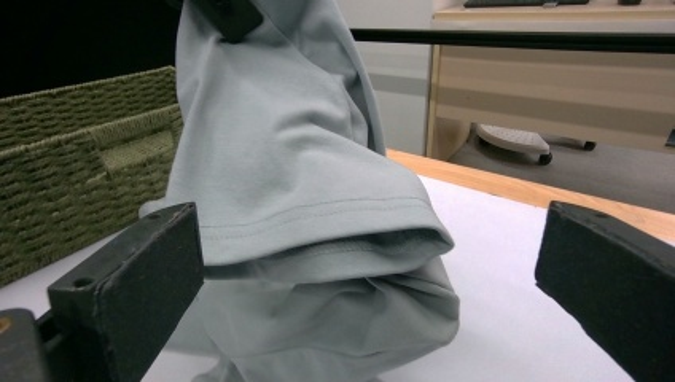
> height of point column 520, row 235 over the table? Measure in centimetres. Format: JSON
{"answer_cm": 0}
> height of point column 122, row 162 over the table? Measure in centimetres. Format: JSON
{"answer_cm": 8}
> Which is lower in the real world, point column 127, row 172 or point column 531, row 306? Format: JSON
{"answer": "point column 531, row 306"}
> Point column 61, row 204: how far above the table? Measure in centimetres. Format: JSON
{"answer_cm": 6}
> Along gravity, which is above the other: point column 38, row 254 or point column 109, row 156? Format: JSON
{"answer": "point column 109, row 156"}
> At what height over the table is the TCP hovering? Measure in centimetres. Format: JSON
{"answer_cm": 16}
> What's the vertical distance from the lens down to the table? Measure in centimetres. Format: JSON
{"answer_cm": 22}
